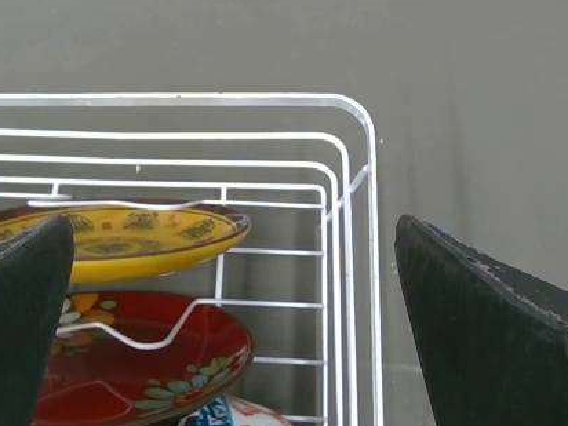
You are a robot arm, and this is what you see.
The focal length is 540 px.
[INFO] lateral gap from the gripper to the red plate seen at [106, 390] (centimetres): 5.4 to the left
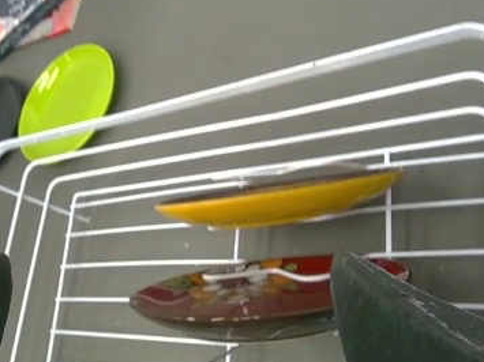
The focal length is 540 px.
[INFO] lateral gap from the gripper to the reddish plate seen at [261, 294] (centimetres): 4.5 to the right
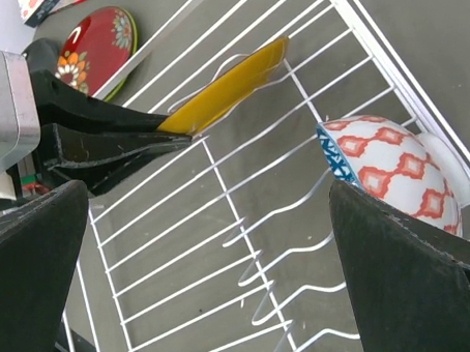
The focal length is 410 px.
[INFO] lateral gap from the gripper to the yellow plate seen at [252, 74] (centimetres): 2.8 to the right
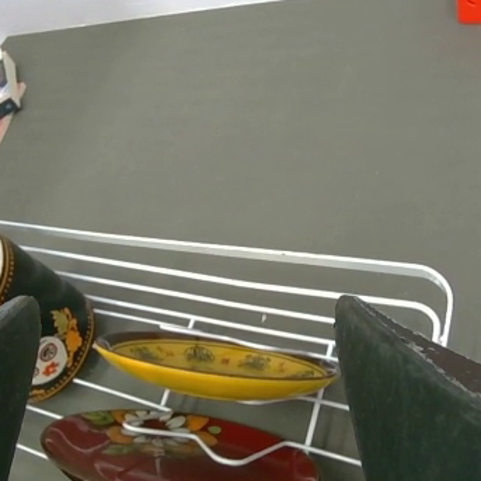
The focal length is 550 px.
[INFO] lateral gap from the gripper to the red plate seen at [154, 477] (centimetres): 1.9 to the left
